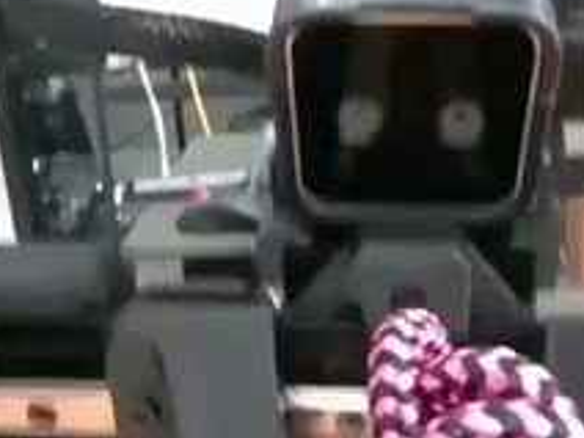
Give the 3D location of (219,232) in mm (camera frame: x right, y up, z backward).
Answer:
(-71, -16, -907)

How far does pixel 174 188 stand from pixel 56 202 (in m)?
2.786

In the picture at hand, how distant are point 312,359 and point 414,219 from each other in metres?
0.033

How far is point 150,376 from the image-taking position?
154 millimetres

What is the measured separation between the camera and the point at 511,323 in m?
0.152

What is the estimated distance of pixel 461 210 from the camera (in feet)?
0.555

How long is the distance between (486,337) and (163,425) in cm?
5.7

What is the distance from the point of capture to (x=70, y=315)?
0.167 metres

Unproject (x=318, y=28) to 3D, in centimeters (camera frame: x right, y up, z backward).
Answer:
(0.5, 3.1, -15.3)

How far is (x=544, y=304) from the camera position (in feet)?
0.543

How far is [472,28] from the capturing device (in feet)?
0.499

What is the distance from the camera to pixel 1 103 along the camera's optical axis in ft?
11.607

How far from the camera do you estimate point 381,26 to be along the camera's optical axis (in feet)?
0.502

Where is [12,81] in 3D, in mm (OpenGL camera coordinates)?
(-1056, 512, -3554)

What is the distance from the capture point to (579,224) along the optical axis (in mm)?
2961

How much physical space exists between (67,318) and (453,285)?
0.235 feet
